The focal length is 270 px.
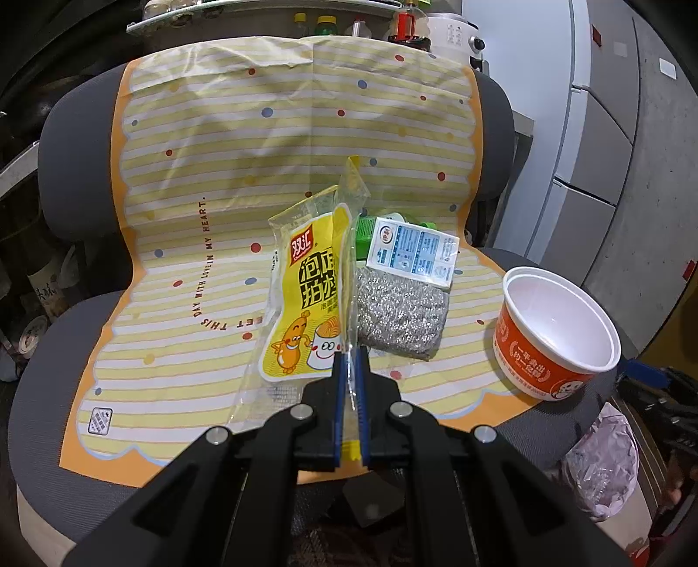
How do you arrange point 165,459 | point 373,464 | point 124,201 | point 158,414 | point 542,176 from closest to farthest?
point 373,464 < point 165,459 < point 158,414 < point 124,201 < point 542,176

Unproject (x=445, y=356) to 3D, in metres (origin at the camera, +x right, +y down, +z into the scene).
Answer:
(0.093, 0.059, 0.241)

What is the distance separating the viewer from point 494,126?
368 mm

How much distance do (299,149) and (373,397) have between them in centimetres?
32.8

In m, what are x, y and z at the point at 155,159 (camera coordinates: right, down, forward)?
(-0.260, -0.182, 0.259)

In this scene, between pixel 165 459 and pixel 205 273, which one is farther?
pixel 205 273

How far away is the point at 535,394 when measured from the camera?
18.5 centimetres

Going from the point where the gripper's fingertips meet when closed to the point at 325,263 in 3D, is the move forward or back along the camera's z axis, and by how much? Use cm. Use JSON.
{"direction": "forward", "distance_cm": 2.9}

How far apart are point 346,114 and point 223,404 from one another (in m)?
0.361

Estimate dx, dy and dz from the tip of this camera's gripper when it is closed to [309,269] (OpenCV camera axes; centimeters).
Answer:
(-2.4, -5.1, 3.7)

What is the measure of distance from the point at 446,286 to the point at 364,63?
338mm

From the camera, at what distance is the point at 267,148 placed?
0.988 ft

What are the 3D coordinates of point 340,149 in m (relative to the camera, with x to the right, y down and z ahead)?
(-0.010, -0.195, 0.326)

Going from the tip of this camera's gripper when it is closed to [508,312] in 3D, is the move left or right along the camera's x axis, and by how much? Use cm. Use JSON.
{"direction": "right", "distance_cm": 13.5}

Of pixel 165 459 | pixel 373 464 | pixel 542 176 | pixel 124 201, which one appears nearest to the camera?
pixel 373 464

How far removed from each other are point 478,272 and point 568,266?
597 millimetres

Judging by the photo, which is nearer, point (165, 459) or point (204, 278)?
point (165, 459)

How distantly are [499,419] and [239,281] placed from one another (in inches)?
12.53

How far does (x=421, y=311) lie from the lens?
0.751 feet

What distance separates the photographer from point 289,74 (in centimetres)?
26.0

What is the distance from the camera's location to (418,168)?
373mm

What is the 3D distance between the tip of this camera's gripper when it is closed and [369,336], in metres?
0.100

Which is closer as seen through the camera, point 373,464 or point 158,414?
point 373,464

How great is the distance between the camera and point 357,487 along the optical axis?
0.484 ft

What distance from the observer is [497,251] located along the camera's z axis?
44.5 cm

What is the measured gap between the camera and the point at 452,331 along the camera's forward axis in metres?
0.272
